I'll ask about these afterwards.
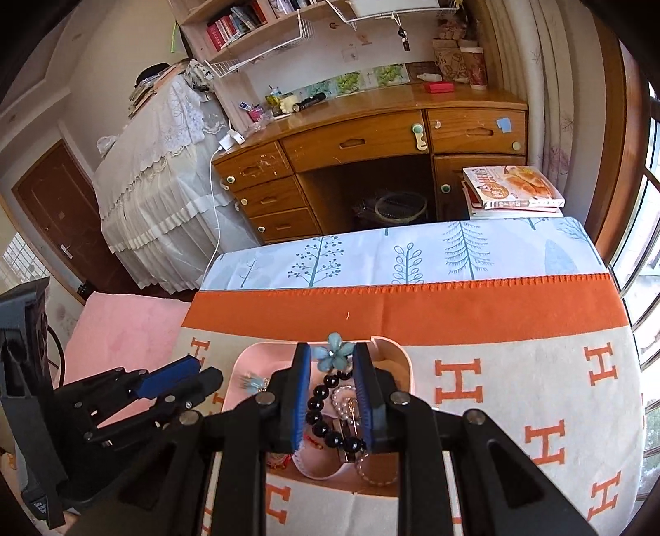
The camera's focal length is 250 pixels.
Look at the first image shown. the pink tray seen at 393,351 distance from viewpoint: 20.5 centimeters
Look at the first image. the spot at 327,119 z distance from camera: 67.5 centimeters
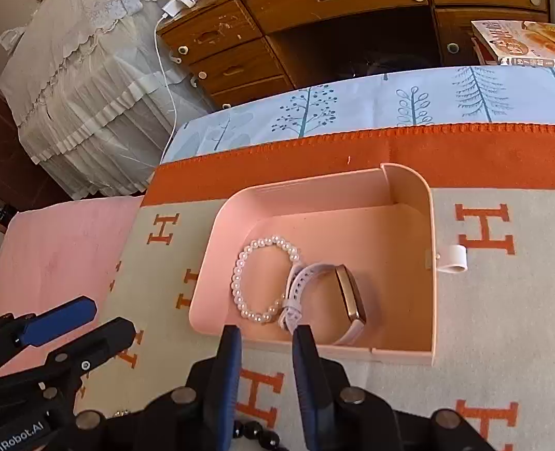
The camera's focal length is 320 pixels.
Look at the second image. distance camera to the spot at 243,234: 29.9 centimeters
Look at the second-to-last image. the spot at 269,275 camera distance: 38.7 centimeters
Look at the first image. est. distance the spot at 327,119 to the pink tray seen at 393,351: 74.5 centimeters
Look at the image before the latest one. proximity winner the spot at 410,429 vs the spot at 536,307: The spot at 410,429
